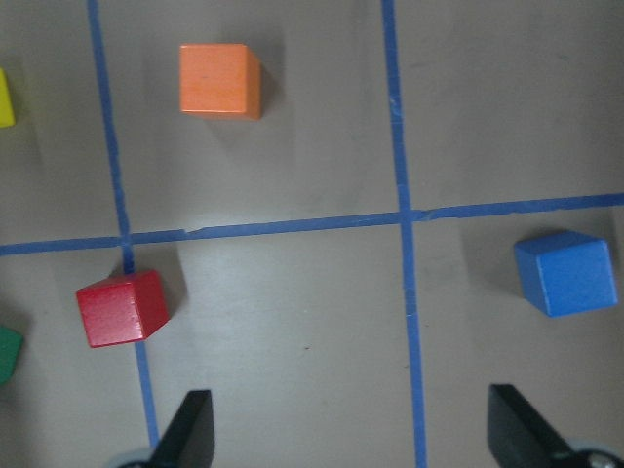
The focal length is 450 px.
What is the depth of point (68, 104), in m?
0.389
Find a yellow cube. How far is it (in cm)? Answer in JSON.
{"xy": [7, 119], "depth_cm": 38.5}
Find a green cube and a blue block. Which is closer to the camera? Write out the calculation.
Green cube: at (12, 340), depth ≈ 41.4 cm
Blue block: at (564, 268), depth ≈ 32.3 cm
Compare the depths: 32.3 < 41.4
Closer: blue block
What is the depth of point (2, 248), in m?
0.413
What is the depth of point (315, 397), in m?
0.405
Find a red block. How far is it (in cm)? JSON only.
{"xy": [122, 307], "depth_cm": 35.8}
